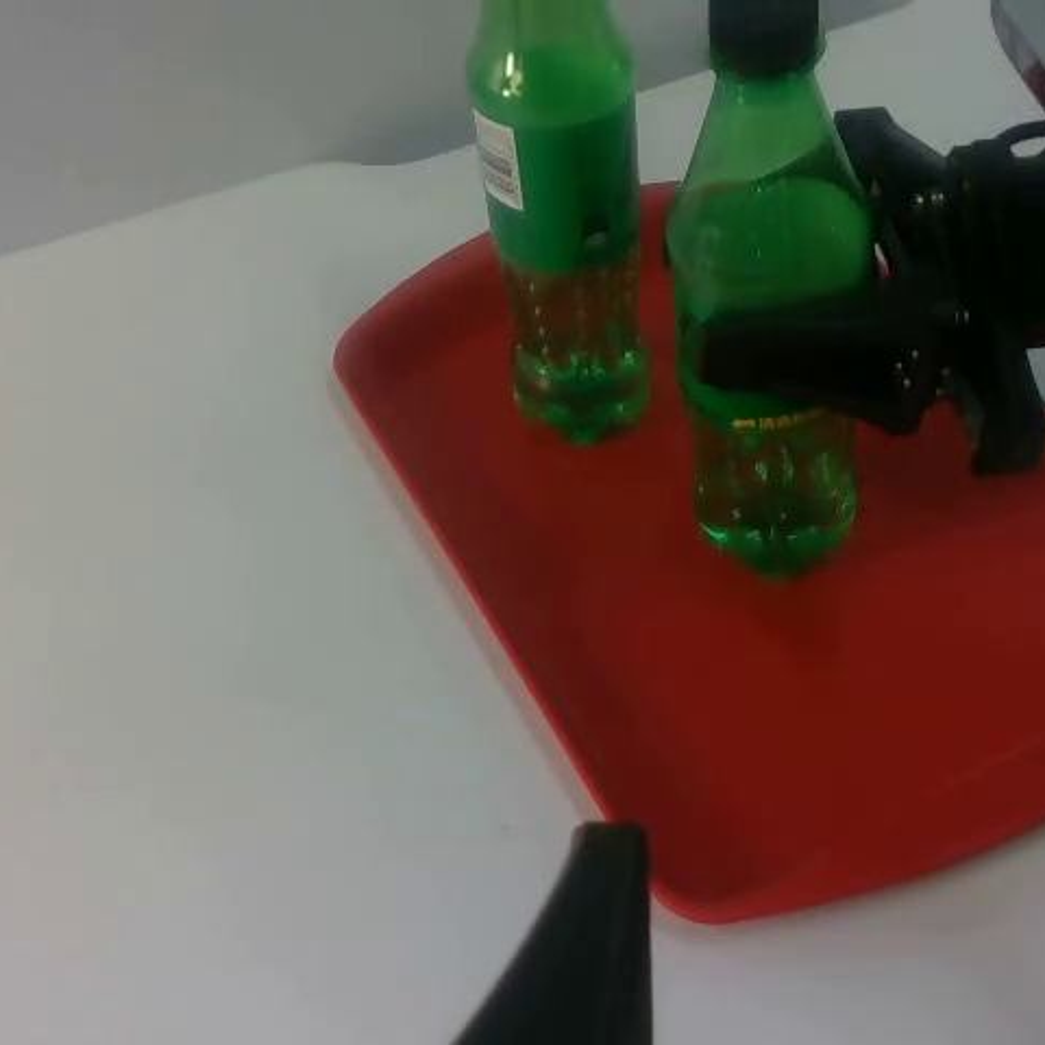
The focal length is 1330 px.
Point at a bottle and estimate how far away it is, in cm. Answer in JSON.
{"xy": [549, 66], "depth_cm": 45.8}
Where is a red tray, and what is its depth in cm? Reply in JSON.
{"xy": [834, 734], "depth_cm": 48.0}
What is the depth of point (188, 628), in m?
0.531
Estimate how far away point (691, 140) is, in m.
0.759
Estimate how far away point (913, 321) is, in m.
0.403
